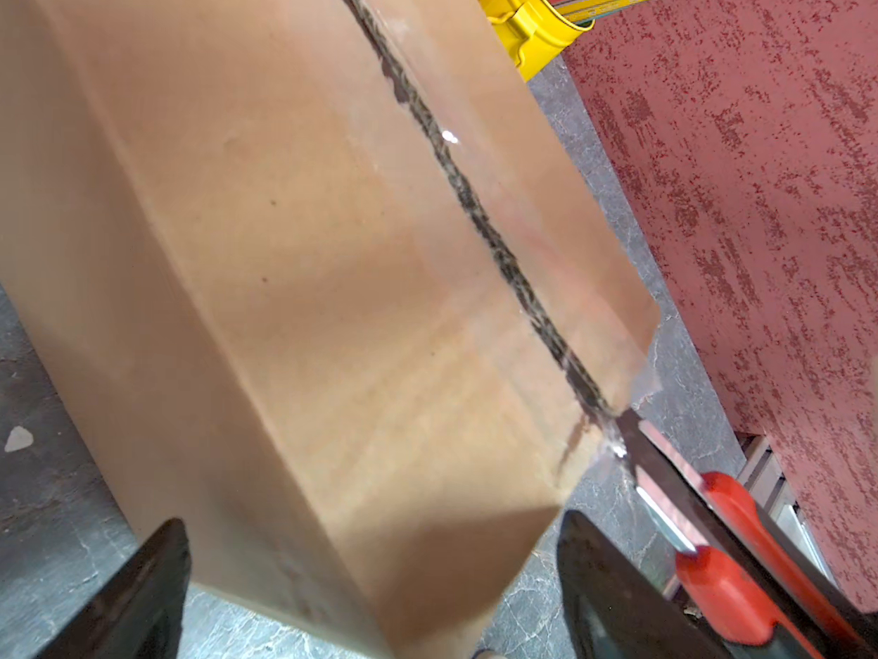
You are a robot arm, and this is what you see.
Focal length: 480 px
<question>Camera-to-red-and-black utility knife at (727, 594) range?</question>
<answer>Depth: 10.0 cm.</answer>
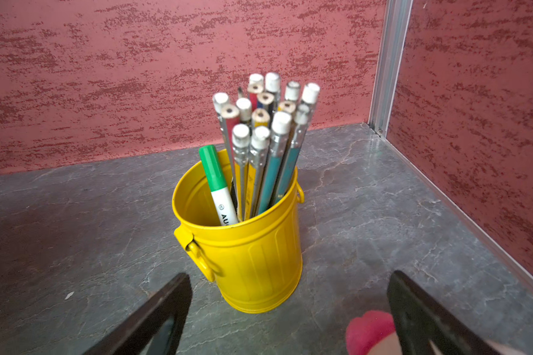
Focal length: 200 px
<question>Camera-to-pink toy at (367, 331) range?</question>
<answer>Depth: 13.1 cm.</answer>
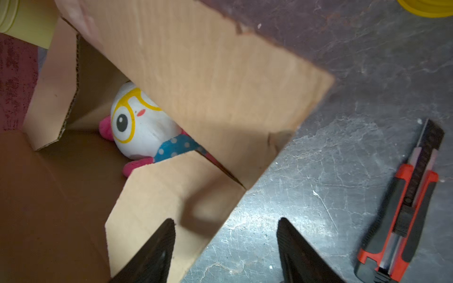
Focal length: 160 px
<question>Camera-to-utility knife at (406, 208) range?</question>
<answer>Depth: 17.7 cm.</answer>
